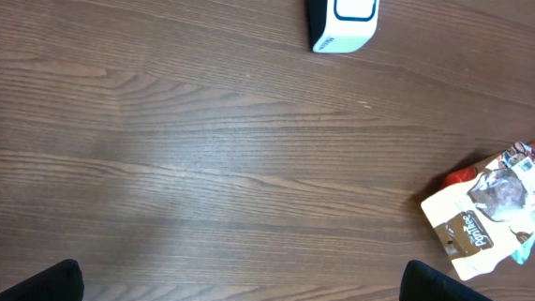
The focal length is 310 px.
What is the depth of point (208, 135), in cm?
44.4
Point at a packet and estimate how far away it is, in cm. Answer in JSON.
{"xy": [480, 212], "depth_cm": 48.8}
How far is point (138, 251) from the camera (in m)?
0.408
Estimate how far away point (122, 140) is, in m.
0.410
